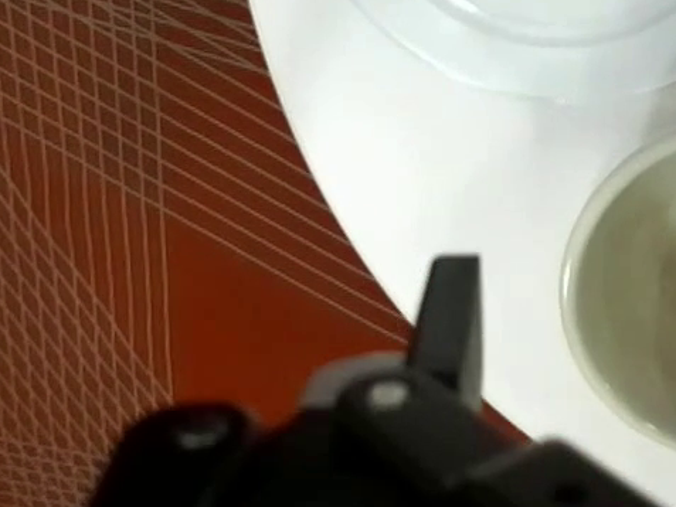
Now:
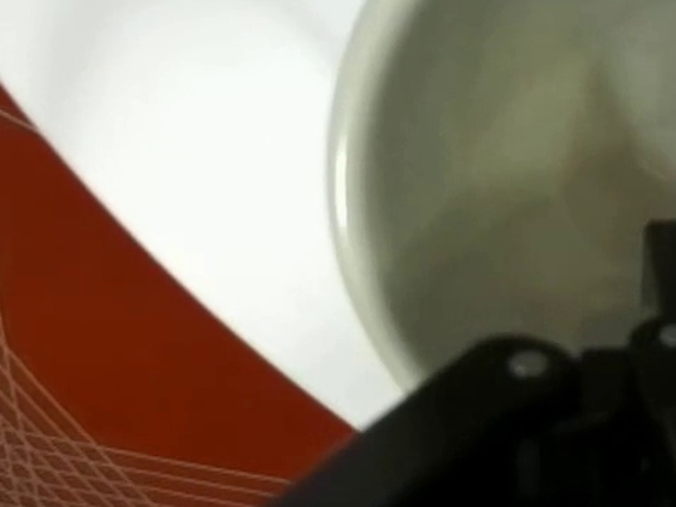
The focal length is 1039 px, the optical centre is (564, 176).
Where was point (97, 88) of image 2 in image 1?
[394, 235]
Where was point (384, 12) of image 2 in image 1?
[588, 220]
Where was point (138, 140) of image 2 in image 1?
[412, 263]
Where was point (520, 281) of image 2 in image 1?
[626, 336]
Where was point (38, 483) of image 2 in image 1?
out of view
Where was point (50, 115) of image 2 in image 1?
[368, 249]
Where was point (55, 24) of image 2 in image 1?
[378, 203]
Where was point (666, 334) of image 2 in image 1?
on the gripper
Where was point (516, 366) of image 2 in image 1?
on the gripper
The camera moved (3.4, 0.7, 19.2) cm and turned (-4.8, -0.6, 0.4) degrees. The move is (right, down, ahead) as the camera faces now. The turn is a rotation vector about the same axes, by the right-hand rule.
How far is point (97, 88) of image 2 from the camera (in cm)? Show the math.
In image 1: (394, 235)
Lens distortion: small
With the camera's turn undone = (394, 235) rotated by (4.8, 0.6, -0.4) degrees = (405, 149)
Parallax in x = 405 - 97 = 308 px
Pixels from centre = 405 - 564 = -159 px
Depth = (focal length × move right - pixels from centre × move ahead) / parallax = (1039 × 3.4 - (-159) × 19.2) / 308 = (3532.6 - (-3052.8)) / 308 = 6585.4 / 308 = 21.4 cm
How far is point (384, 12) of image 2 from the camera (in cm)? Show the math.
In image 1: (588, 220)
Lens distortion: small
With the camera's turn undone = (588, 220) rotated by (4.8, 0.6, -0.4) degrees = (599, 133)
Parallax in x = 599 - 384 = 215 px
Pixels from centre = 599 - 564 = 35 px
Depth = (focal length × move right - pixels from centre × move ahead) / parallax = (1039 × 3.4 - 35 × 19.2) / 215 = (3532.6 - 672) / 215 = 2860.6 / 215 = 13.3 cm
